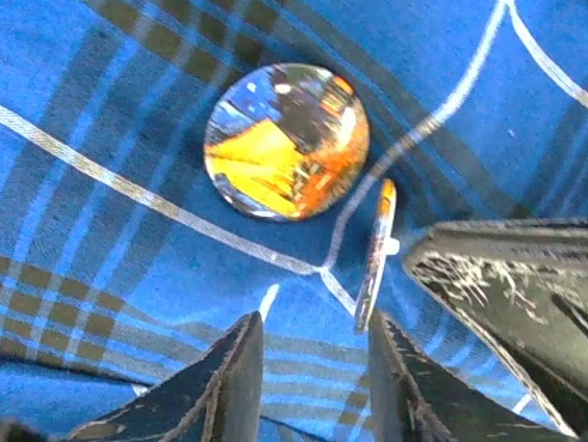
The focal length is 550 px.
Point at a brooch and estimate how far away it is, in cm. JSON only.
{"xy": [287, 142], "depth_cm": 14.0}
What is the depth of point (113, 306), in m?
0.153
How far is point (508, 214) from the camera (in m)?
0.164
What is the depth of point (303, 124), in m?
0.139
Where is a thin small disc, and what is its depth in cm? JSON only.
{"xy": [374, 255], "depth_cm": 15.2}
